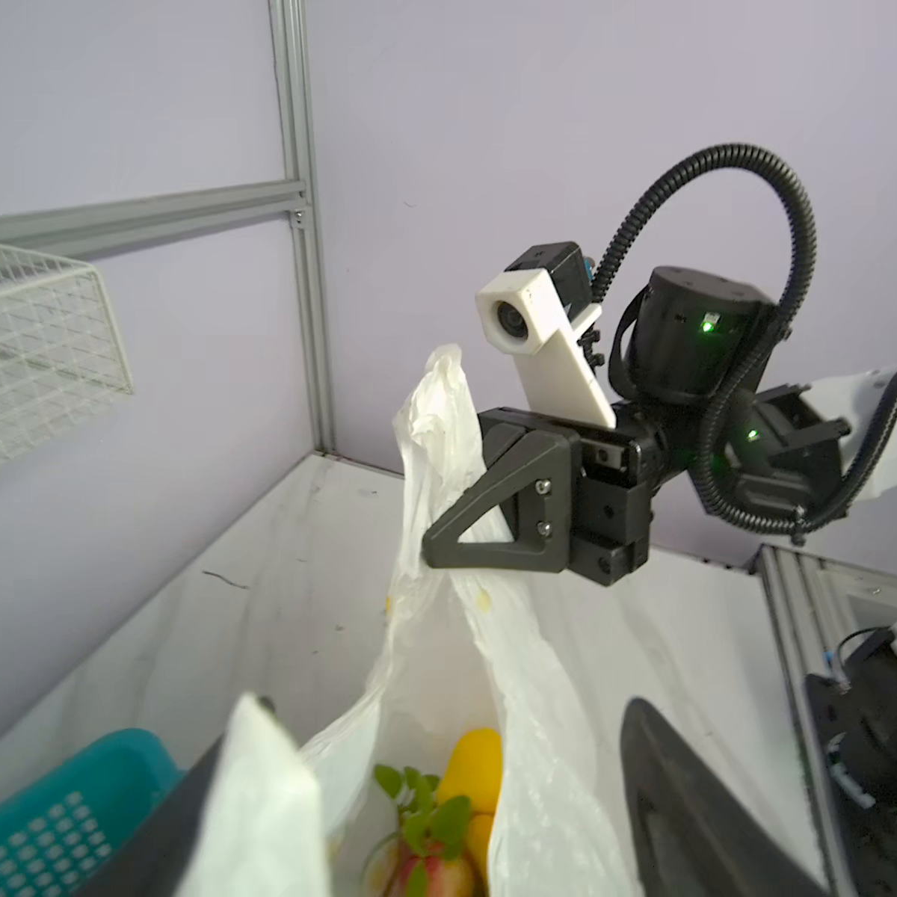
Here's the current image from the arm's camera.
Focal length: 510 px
the teal basket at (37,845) left/right of gripper = left
the teal basket depth (from camera) (inches) = 13.2
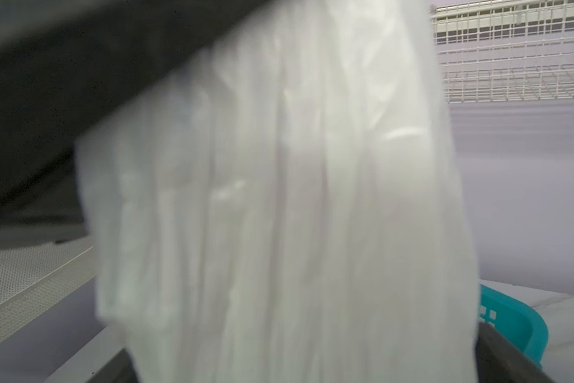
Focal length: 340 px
the teal basket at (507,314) left/right of gripper = right
the teal basket depth (from camera) (inches) = 14.2
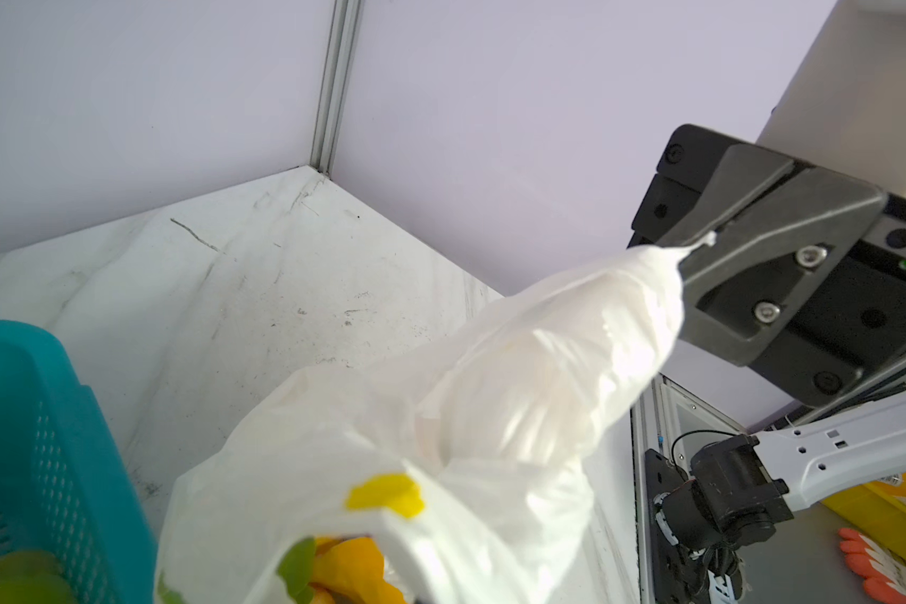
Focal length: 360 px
the teal basket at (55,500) left/right of gripper = left
the teal basket depth (from camera) (inches) = 8.0
